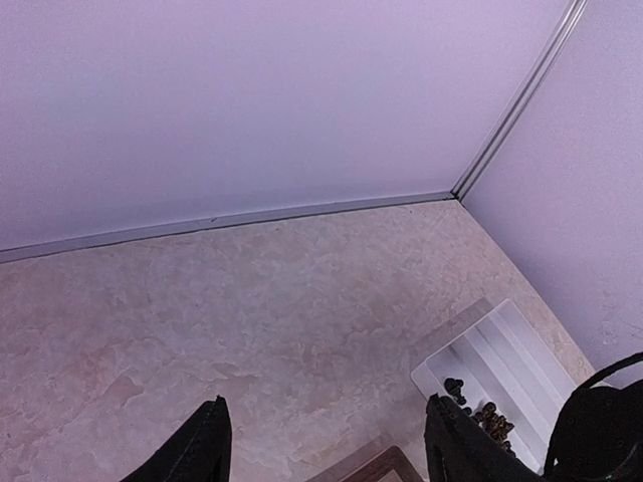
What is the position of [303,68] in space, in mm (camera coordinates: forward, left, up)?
(412, 24, 218)

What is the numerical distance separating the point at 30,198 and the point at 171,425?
312 mm

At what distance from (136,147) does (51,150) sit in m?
0.10

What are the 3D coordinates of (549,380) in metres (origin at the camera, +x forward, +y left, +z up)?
(0.503, -0.397, -0.243)

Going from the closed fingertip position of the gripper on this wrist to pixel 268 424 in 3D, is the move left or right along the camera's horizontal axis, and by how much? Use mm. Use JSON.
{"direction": "left", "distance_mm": 56}

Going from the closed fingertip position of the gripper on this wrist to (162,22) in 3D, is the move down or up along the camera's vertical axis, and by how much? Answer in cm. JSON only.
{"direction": "up", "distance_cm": 26.8}

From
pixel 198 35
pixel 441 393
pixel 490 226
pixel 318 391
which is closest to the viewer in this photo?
pixel 198 35

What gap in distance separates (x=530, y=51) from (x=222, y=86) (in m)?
0.65

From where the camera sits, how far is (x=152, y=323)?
35.6 cm

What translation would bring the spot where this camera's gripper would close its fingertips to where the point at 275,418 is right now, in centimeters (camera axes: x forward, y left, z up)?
(24.0, 5.0, -13.1)

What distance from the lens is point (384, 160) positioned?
0.65 m

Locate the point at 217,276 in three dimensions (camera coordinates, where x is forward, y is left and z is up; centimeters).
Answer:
(43.4, 13.2, -4.4)

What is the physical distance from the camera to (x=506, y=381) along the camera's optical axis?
47.2cm

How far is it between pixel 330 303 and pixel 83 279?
0.32 meters

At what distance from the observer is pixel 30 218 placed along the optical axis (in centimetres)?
34.4

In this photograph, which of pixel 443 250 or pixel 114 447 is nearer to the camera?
pixel 114 447

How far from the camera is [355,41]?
41.5cm

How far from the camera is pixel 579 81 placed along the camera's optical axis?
0.58 meters

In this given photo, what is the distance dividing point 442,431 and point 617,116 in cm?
80.4

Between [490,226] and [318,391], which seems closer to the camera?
[318,391]

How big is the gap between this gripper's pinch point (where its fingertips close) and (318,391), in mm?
303

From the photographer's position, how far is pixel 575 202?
65.2 centimetres

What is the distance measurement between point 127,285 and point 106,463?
0.21 metres

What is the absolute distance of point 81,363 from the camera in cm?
29.0

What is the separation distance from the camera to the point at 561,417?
0.15m

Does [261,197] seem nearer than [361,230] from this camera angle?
Yes

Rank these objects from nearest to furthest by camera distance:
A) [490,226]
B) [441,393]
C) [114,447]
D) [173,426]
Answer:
[114,447], [173,426], [441,393], [490,226]
